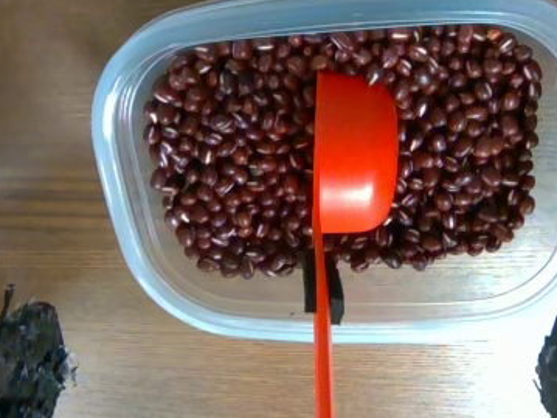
Which direction, right or left, must x grow across the image so that the reddish-brown beans at (236, 167) gets a smaller x than the red scoop at (351, 167)? Answer: right
To keep the reddish-brown beans at (236, 167) from colliding with the red scoop at (351, 167), which sideways direction in the image should it not be moved, left or right? Answer: right
